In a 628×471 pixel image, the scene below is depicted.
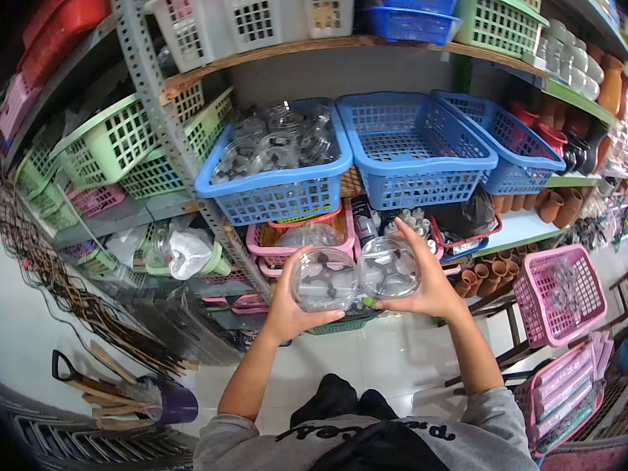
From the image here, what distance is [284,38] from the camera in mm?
282

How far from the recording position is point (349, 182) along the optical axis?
0.579 metres

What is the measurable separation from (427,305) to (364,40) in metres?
0.412

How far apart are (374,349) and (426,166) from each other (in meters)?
1.190

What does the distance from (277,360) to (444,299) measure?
1265 mm

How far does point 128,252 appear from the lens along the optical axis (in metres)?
0.593

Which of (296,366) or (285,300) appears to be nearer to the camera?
(285,300)

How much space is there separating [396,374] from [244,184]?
4.219ft

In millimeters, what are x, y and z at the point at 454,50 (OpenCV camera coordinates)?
(248, -338, 281)

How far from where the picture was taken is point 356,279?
0.316 meters

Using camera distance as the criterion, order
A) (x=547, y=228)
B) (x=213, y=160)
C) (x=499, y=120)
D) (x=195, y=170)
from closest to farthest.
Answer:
1. (x=195, y=170)
2. (x=213, y=160)
3. (x=499, y=120)
4. (x=547, y=228)

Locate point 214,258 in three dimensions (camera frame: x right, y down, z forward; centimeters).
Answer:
(-27.4, 6.4, 61.8)

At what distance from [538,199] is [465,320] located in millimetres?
1134

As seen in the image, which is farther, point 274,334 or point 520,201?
point 520,201

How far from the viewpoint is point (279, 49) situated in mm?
296

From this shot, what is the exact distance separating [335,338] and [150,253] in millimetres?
1098

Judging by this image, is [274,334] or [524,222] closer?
[274,334]

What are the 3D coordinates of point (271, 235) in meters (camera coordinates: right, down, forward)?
(-0.137, 0.000, 0.770)

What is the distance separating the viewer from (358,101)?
0.650 metres

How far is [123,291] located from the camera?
83.5cm

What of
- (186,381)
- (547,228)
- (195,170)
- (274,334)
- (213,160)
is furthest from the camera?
(186,381)

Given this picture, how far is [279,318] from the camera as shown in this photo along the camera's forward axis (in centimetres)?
31.1

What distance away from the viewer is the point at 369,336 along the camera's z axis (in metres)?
1.313
